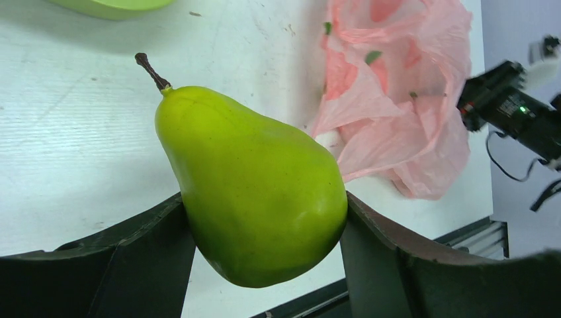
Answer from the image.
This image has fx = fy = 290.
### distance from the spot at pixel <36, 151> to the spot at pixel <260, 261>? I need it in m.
0.235

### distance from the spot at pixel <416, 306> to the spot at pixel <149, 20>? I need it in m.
0.318

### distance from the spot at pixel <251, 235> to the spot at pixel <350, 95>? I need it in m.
0.272

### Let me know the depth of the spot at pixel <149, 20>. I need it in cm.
27.9

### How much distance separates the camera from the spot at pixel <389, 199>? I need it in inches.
18.9

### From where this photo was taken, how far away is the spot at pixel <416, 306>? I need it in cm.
6.2

